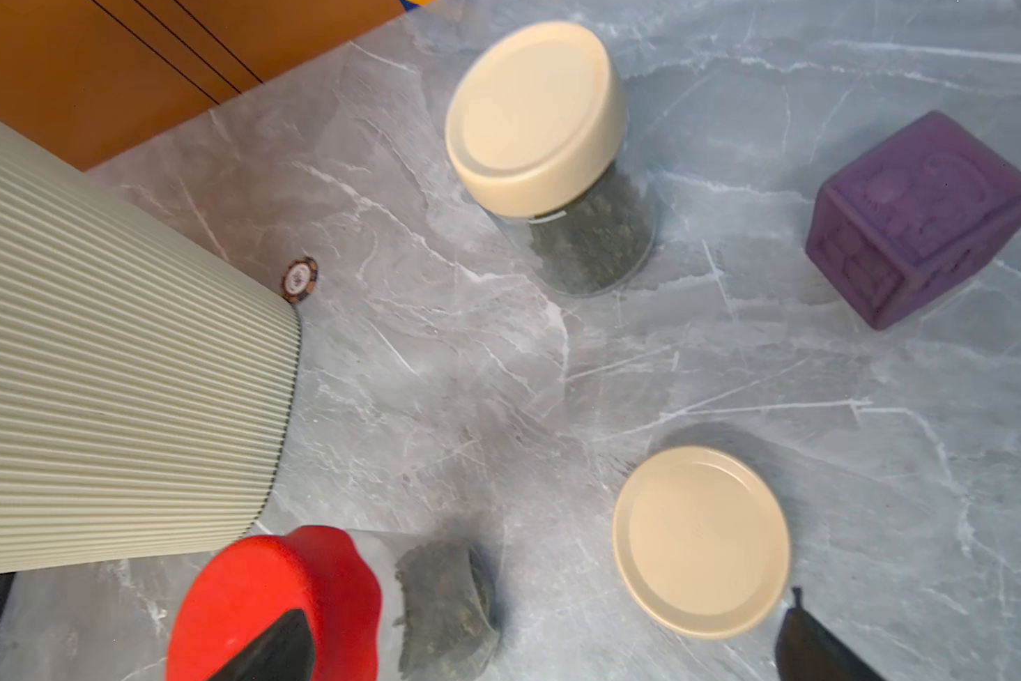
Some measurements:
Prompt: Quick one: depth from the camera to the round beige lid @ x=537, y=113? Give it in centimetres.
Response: Approx. 20.4 cm

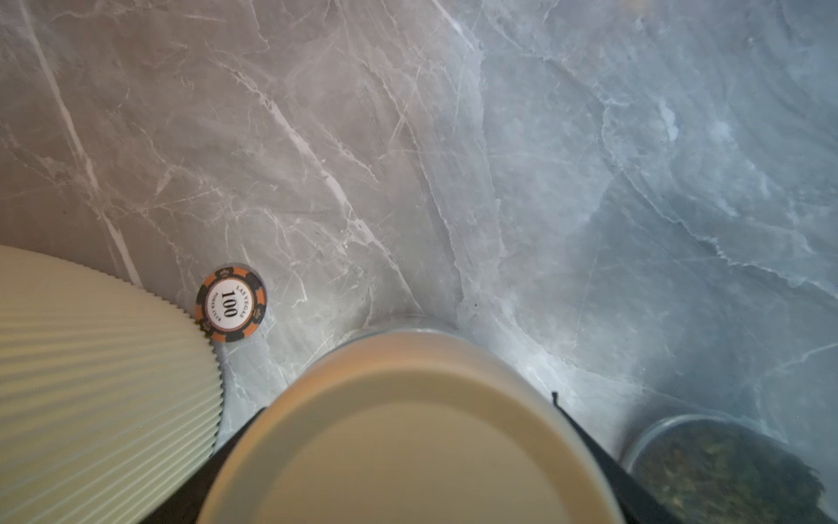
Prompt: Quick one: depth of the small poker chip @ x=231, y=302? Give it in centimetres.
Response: Approx. 17.0 cm

